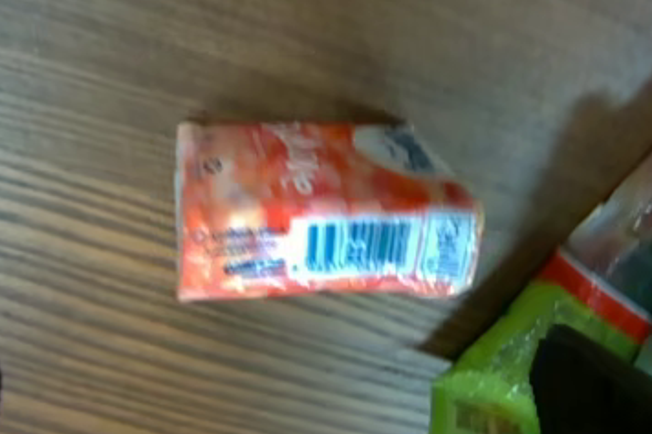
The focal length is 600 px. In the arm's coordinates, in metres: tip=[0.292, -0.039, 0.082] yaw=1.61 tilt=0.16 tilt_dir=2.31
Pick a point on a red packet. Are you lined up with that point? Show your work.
Red packet: at (326, 209)
Spot straight below the gripper: (242, 240)
Error right in the image ≈ 0.018 m
Error up in the image ≈ 0.006 m
Image right, in the arm's axes = (cos(yaw), sin(yaw)) = (cos(1.61), sin(1.61)) = (-0.039, 0.999)
Image up, in the arm's axes = (-sin(yaw), cos(yaw)) = (-0.999, -0.039)
Move = error right · image right + error up · image up = 0.018 · (-0.039, 0.999) + 0.006 · (-0.999, -0.039) = (-0.007, 0.018) m
Goal = tip + move = (0.292, -0.039) + (-0.007, 0.018) = (0.285, -0.021) m
Distance to move = √((-0.007)² + 0.018²) = 0.019 m
Lined up (within 0.02 m)? 0.019 < 0.02, so yes
